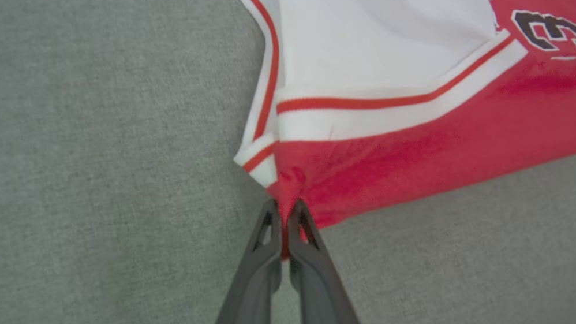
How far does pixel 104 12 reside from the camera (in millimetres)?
130

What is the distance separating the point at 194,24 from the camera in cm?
13.4

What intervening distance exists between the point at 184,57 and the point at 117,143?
4.8 centimetres

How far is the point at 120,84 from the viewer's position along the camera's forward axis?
0.384 ft

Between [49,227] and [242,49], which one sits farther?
[242,49]

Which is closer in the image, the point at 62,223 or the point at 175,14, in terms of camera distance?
the point at 62,223

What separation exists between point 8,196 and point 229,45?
4.23 inches

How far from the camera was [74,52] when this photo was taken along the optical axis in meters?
0.120

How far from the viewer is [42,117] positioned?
0.108m

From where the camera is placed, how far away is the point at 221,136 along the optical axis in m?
0.118

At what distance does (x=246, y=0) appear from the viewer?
14.3 cm

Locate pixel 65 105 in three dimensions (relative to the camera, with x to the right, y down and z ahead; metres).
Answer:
(-0.091, -0.023, 0.111)

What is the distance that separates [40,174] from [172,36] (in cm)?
8.0

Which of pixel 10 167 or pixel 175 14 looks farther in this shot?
pixel 175 14

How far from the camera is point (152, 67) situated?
0.400 ft

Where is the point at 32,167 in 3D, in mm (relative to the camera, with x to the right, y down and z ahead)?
(-97, 2, 101)

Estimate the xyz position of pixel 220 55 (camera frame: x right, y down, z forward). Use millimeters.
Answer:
(-31, -50, 130)

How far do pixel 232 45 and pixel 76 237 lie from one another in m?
0.103

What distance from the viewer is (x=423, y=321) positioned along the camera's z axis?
5.36 inches
